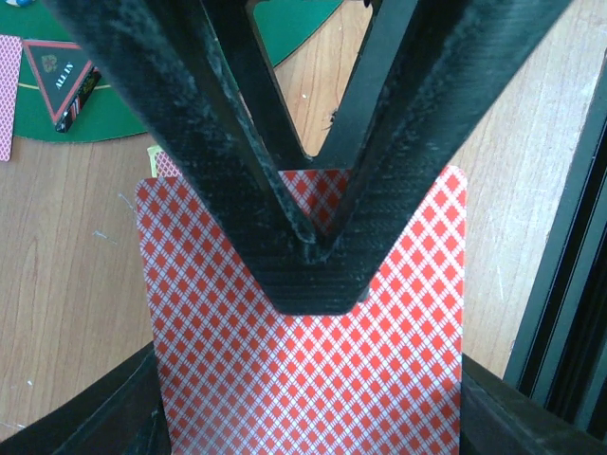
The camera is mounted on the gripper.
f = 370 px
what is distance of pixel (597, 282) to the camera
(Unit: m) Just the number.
0.217
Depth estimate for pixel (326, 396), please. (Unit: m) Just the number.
0.075
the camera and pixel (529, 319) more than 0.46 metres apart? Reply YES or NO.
NO
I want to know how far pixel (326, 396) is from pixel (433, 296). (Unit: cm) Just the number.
3.0
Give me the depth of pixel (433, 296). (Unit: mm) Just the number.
69
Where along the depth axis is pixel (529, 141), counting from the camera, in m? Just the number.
0.203
